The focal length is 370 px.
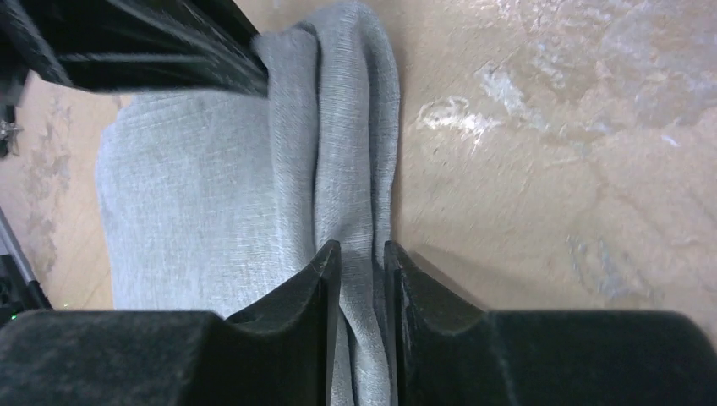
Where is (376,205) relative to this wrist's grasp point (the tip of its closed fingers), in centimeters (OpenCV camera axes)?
(0.6, -1.7, 1.0)

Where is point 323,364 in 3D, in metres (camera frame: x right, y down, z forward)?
(-0.012, 0.043, 0.101)

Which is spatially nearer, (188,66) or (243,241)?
(188,66)

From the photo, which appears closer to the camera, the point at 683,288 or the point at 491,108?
the point at 683,288

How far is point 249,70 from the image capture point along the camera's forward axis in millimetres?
149

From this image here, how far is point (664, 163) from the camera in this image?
0.11 meters

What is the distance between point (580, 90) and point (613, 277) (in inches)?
2.46

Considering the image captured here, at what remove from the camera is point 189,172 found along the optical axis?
0.22 metres

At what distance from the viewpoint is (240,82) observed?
15.5 cm

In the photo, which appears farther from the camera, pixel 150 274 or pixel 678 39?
pixel 150 274

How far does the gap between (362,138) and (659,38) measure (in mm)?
102

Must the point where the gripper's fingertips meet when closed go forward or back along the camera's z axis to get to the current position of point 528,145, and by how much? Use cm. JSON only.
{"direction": "back", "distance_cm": 1.9}

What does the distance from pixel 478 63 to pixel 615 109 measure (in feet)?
0.16

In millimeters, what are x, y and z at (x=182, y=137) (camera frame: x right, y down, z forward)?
(-113, -44, 224)

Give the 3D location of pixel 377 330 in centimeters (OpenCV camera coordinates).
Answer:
(0.5, 5.2, 15.7)

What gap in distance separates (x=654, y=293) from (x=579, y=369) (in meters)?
0.11

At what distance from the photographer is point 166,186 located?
0.24 m

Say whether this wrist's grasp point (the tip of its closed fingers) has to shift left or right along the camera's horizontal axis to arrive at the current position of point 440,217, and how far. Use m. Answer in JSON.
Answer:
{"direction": "right", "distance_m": 0.032}

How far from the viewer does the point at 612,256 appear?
11.9 cm

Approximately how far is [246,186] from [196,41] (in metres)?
0.09

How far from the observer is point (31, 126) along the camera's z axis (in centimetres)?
38.7

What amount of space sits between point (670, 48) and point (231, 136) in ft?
0.62

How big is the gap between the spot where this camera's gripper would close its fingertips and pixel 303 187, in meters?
0.03

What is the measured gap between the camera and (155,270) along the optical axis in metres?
0.25

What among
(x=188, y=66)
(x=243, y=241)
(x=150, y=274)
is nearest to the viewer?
(x=188, y=66)

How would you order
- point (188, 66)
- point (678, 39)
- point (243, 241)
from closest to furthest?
1. point (678, 39)
2. point (188, 66)
3. point (243, 241)

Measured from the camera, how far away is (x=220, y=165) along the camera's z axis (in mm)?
209
